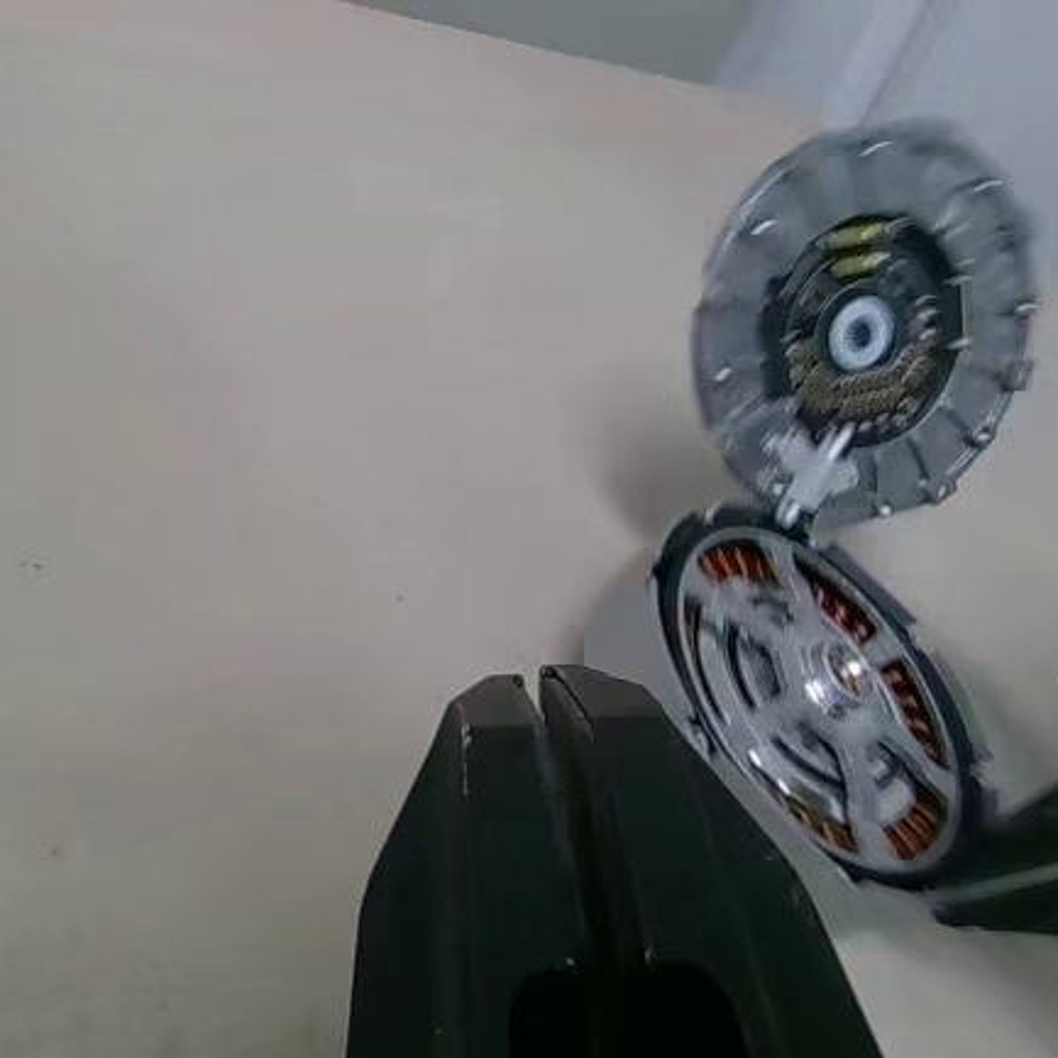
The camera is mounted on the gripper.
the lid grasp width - 7.2 cm.
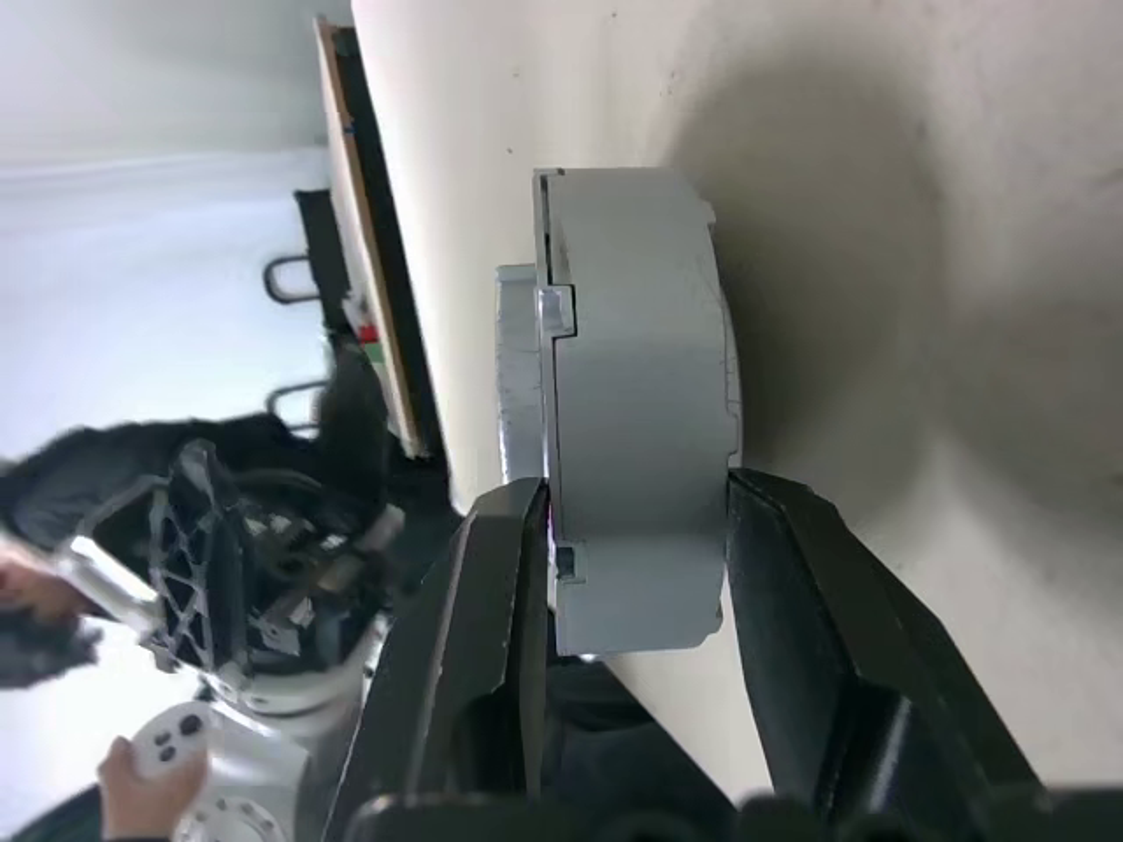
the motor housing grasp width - 3.6 cm.
